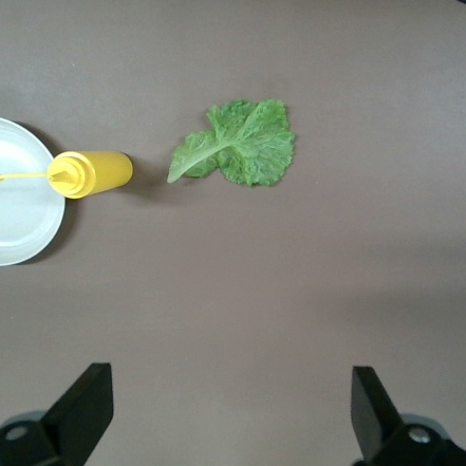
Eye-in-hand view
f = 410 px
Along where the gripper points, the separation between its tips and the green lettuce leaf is 37.7 cm.
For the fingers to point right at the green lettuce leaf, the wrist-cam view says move up.
